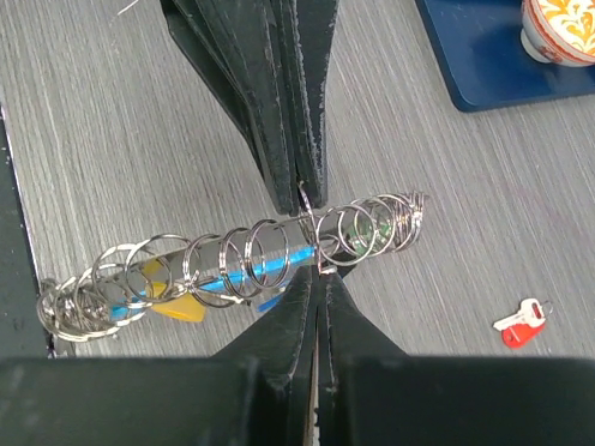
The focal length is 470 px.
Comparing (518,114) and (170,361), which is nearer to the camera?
(170,361)

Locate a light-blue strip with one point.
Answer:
(222, 288)

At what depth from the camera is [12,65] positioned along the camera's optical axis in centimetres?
34.0

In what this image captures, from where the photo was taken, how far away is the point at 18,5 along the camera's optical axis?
0.351 metres

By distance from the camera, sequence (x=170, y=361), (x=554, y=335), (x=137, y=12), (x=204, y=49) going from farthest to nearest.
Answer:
(x=554, y=335)
(x=137, y=12)
(x=204, y=49)
(x=170, y=361)

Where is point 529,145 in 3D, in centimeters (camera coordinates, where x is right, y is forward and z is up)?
(22.7, 44.4, 7.6)

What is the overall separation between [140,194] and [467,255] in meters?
0.267

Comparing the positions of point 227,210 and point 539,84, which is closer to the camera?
point 227,210

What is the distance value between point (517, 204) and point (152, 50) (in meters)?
0.340

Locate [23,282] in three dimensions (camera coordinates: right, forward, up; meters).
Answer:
(-0.175, 0.308, -0.038)

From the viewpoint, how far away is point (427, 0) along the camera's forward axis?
0.451 m

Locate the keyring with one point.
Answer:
(240, 259)

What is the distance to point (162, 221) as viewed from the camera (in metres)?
0.340

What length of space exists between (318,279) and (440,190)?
302 mm

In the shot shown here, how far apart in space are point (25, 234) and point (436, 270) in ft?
0.994

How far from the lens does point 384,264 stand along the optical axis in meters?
0.375

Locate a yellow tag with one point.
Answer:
[169,294]

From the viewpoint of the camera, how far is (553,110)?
463mm

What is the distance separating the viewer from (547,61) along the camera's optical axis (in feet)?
1.529

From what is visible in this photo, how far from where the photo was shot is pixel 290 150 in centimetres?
13.8
